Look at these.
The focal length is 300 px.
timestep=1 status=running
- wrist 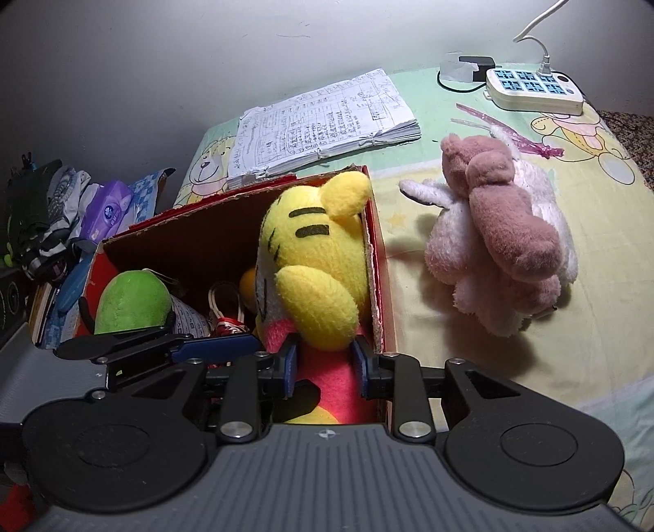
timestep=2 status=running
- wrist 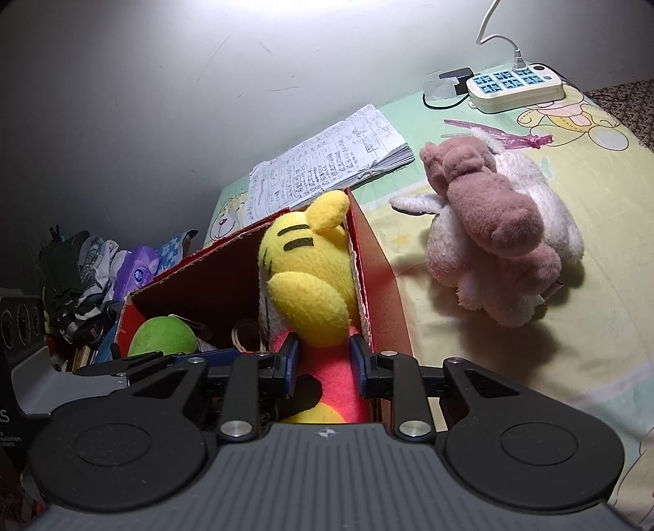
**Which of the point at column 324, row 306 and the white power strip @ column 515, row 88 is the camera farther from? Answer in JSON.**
{"value": "white power strip @ column 515, row 88"}

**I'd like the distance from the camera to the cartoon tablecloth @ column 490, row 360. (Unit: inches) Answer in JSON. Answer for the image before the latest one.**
{"value_in": 9.0}

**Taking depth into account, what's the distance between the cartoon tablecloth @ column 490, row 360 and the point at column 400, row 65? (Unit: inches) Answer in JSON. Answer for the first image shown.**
{"value_in": 20.5}

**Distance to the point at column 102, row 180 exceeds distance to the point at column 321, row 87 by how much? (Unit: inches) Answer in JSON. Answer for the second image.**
{"value_in": 3.5}

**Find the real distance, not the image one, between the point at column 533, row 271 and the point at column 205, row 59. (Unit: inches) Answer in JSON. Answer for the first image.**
{"value_in": 24.0}

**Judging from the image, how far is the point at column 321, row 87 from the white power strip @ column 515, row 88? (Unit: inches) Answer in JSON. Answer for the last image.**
{"value_in": 14.0}

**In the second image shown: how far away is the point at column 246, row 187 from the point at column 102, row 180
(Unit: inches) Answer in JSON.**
{"value_in": 16.4}

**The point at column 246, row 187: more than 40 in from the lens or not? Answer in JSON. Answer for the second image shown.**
{"value": false}

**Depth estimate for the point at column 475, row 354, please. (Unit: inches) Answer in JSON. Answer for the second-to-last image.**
{"value_in": 9.3}

